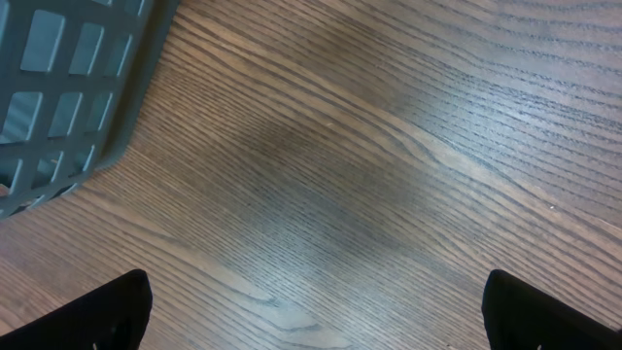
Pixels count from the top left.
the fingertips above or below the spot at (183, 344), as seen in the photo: above
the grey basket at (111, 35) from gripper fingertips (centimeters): 16.2
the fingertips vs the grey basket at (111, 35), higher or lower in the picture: lower
